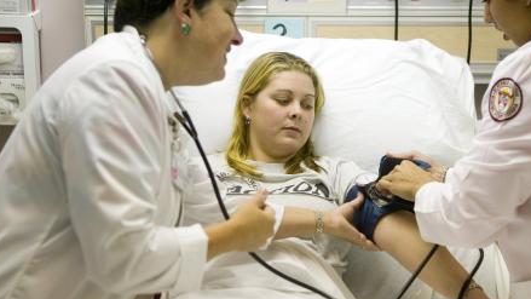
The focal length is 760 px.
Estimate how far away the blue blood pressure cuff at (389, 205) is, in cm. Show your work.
Edges: (357, 230), (427, 162)
Physical size ≈ 23.3 cm
Apparent size = sqrt((427 - 357)^2 + (230 - 162)^2) = 98 px
Depth = focal length * physical size / apparent size = 760 * 23.3 / 98 = 180.7 cm
